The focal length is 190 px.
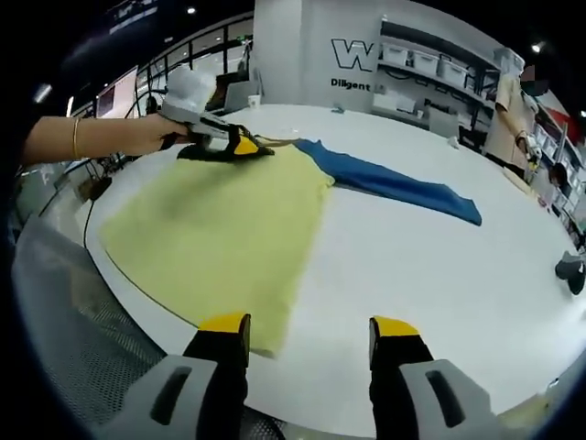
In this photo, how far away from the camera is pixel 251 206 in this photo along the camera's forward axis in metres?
0.255

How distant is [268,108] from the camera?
0.895m

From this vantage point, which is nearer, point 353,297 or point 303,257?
point 353,297

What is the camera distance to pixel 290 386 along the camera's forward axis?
0.354ft

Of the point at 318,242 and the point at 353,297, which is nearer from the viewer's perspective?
the point at 353,297

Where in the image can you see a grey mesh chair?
(73, 339)

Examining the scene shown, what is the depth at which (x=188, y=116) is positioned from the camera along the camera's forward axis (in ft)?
0.633

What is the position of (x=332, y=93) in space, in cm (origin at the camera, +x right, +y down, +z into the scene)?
(40.1, -188.7, 217.5)

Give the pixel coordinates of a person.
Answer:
(505, 101)

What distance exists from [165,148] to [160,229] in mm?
127

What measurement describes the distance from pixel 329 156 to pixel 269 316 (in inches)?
12.80

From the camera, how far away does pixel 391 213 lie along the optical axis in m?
0.256

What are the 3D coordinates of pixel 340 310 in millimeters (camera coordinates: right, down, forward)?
(32, 70, 156)

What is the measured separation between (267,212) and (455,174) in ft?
1.663

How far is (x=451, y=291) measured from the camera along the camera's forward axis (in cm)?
16.2

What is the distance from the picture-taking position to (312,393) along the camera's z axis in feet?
0.340

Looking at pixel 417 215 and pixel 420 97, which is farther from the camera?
pixel 420 97

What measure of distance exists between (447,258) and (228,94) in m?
2.627

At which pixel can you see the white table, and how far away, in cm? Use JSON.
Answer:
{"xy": [439, 275], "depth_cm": 17.9}

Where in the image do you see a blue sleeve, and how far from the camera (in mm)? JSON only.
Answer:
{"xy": [394, 183], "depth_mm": 302}

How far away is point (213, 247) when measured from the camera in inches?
7.97
